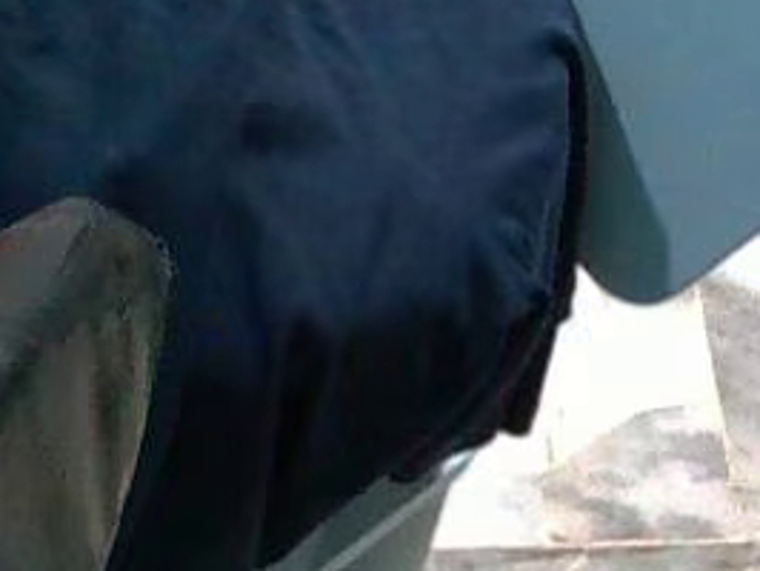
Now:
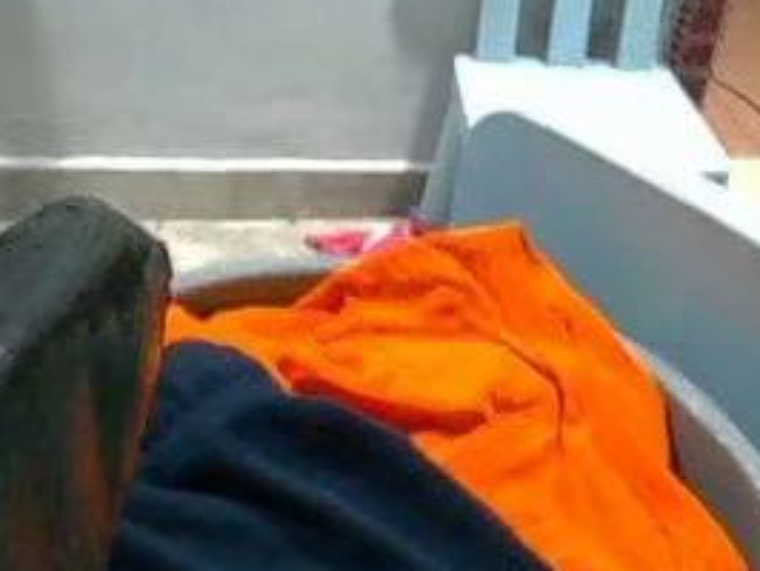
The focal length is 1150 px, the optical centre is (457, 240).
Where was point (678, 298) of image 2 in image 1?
out of view
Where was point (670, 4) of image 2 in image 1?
out of view
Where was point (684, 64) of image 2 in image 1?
out of view
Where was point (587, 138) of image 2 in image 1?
out of view
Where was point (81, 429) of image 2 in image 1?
on the gripper
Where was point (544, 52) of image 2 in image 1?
out of view
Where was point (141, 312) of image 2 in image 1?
on the gripper
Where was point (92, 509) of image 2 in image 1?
on the gripper
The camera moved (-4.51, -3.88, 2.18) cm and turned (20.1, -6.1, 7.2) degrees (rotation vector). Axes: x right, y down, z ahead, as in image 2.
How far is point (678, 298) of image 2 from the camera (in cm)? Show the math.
Match in image 1: out of view, so can't triangulate
Estimated depth ≈ 52.7 cm
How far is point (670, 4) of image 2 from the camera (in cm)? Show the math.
Match in image 1: out of view, so can't triangulate
Estimated depth ≈ 150.5 cm
